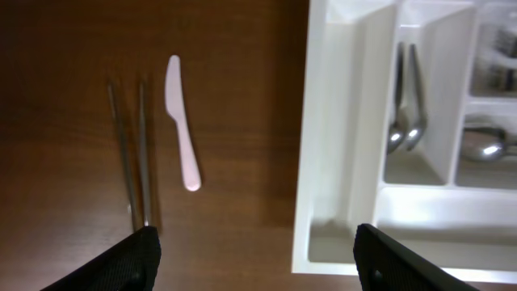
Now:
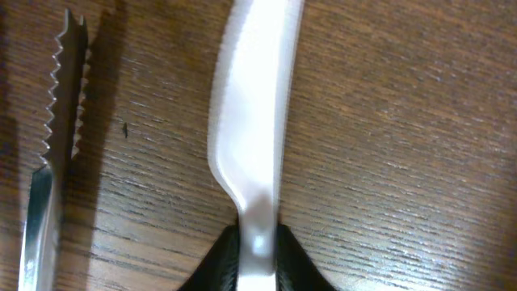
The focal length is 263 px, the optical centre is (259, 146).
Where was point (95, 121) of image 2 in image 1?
[150, 105]
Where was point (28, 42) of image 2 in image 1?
[129, 87]
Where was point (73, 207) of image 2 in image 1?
[148, 131]
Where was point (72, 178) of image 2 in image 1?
[146, 122]
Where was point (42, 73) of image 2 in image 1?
[134, 95]
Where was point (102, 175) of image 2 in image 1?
[154, 120]
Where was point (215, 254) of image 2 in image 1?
on the gripper
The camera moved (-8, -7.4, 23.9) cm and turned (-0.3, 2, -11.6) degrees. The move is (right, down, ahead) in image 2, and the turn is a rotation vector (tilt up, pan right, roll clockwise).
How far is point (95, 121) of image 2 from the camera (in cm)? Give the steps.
In image 1: (150, 105)
Lens distortion: small
Corrected for the turn = (150, 105) rotated by (0.3, -2, 11.6) degrees = (150, 81)
Disparity in x = 150 - 95 = 55 px
Pixels from centre = 150 - 259 = -109 px
Depth = (focal length * move right - pixels from centre * move ahead) / disparity = (263 * (-8) - (-109) * 23.9) / 55 = (-2104 - (-2605.1)) / 55 = 501.1 / 55 = 9.1 cm
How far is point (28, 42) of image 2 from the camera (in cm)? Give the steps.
In image 1: (129, 87)
Lens distortion: small
Corrected for the turn = (129, 87) rotated by (0.3, -2, 11.6) degrees = (132, 58)
Disparity in x = 132 - 28 = 104 px
Pixels from centre = 132 - 259 = -127 px
Depth = (focal length * move right - pixels from centre * move ahead) / disparity = (263 * (-8) - (-127) * 23.9) / 104 = (-2104 - (-3035.3)) / 104 = 931.3 / 104 = 9.0 cm
